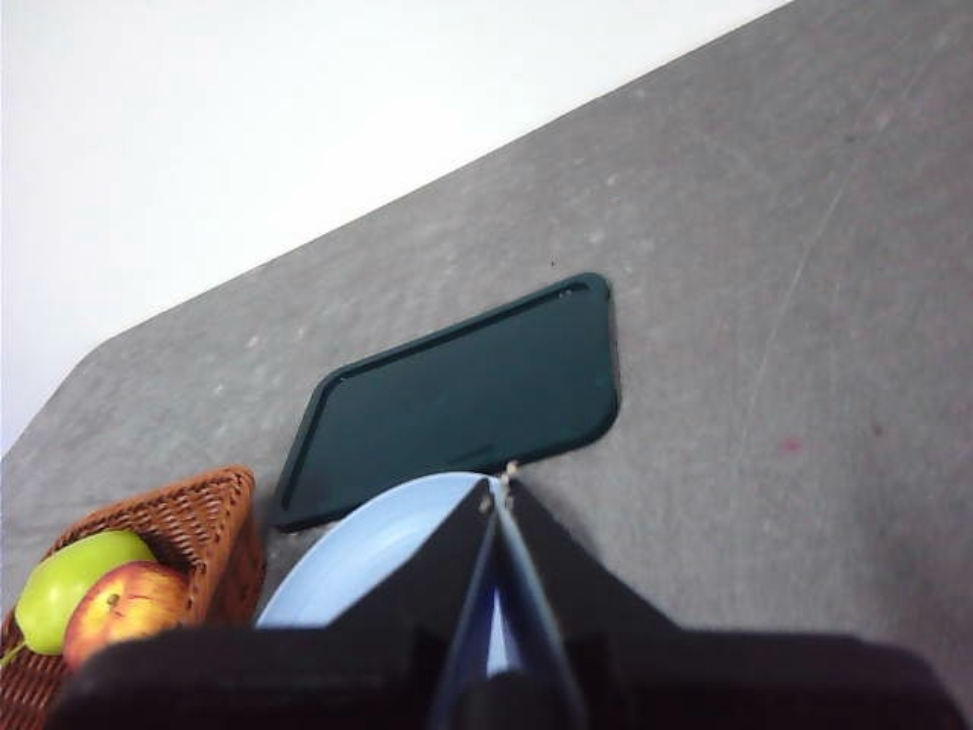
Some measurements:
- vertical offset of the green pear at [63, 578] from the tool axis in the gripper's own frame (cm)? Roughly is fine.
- The gripper's vertical error to the green pear at [63, 578], expressed in its own frame, is 21 centimetres down.
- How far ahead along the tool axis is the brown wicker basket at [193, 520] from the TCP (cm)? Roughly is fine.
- The brown wicker basket at [193, 520] is 31 centimetres ahead.
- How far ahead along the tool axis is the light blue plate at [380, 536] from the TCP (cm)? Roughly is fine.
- The light blue plate at [380, 536] is 24 centimetres ahead.
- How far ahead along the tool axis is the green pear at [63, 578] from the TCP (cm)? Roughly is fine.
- The green pear at [63, 578] is 25 centimetres ahead.
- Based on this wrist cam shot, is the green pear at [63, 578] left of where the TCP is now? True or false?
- true
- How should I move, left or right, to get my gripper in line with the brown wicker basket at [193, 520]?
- left
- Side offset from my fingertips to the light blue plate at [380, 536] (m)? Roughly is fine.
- Roughly 0.07 metres to the left for the light blue plate at [380, 536].
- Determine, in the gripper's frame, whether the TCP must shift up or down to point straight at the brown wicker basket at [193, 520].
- In the gripper frame, pointing straight at the brown wicker basket at [193, 520] requires the gripper to move down.
